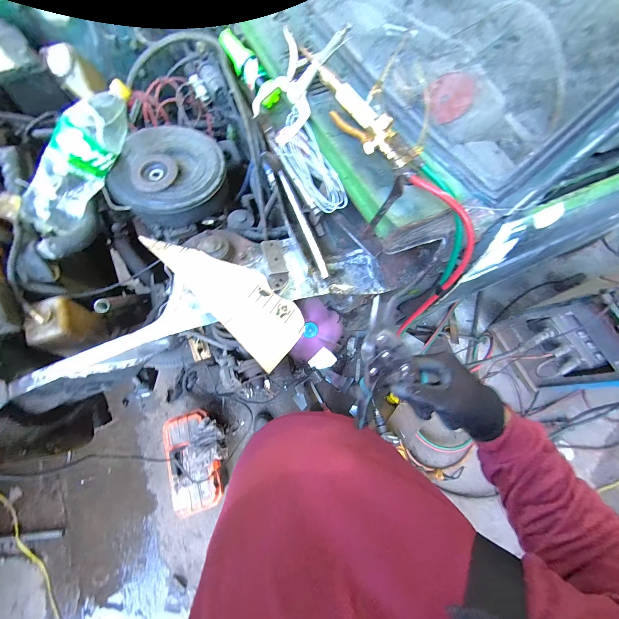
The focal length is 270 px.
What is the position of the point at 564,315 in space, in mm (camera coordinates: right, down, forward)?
(1101, 27, 1151)

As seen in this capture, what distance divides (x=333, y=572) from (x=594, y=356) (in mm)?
1562

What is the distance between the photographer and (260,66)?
656 mm

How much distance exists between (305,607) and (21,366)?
2.301 ft

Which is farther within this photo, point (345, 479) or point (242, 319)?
point (242, 319)

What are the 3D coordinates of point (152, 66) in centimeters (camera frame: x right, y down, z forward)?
(-54.5, -84.3, 92.7)

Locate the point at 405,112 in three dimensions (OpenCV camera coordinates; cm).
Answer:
(19.7, -40.4, 54.8)

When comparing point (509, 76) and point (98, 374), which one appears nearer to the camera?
point (509, 76)

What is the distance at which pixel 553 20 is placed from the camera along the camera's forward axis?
1.454ft

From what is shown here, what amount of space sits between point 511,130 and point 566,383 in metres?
1.385

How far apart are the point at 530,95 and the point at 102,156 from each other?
808mm

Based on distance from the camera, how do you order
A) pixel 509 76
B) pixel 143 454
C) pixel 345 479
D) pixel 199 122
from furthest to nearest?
pixel 143 454 > pixel 199 122 > pixel 509 76 > pixel 345 479

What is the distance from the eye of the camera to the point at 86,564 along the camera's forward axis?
3.908 ft

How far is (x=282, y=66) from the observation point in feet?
2.043

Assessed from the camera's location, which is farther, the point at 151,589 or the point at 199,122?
the point at 151,589

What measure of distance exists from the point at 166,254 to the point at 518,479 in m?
0.661

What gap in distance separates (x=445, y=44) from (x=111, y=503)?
2.035 meters

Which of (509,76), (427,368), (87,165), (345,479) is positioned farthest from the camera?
(87,165)

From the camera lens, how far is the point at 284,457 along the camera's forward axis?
1.326ft

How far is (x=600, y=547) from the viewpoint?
0.274 metres

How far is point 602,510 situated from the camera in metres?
0.296

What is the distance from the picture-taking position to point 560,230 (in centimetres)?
65.5

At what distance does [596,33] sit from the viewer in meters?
0.427
